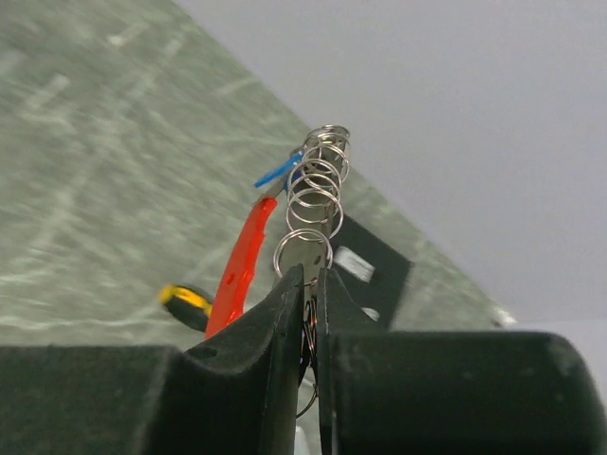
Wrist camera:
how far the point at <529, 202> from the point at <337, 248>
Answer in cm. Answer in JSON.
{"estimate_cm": 22.0}
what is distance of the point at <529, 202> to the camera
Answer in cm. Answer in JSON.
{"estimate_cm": 43.7}
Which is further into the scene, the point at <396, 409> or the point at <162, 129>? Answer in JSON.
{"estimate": "point at <162, 129>"}
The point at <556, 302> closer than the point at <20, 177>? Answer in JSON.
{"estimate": false}
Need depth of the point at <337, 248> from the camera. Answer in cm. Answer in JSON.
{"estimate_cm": 47.4}
